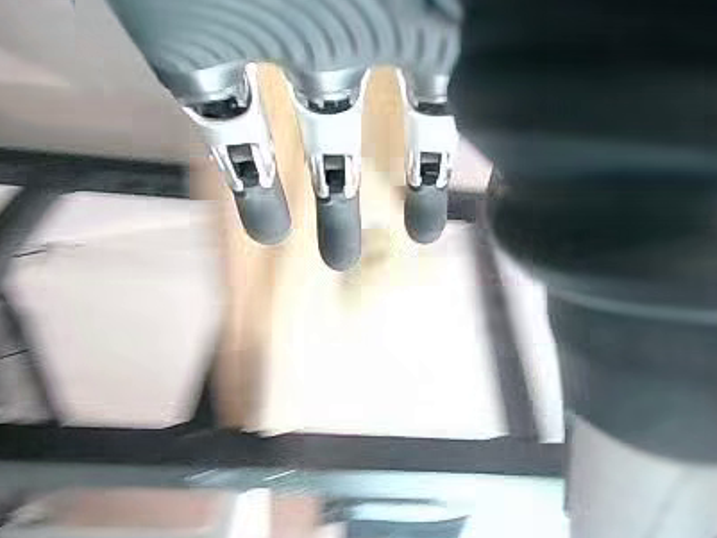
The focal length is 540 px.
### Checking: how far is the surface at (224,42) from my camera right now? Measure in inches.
Around 3.0 inches.

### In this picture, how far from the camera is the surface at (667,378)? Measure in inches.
About 2.0 inches.

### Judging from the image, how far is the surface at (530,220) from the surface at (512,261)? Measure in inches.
About 0.2 inches, straight-line.

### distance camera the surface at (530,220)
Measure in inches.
That's 2.4 inches.

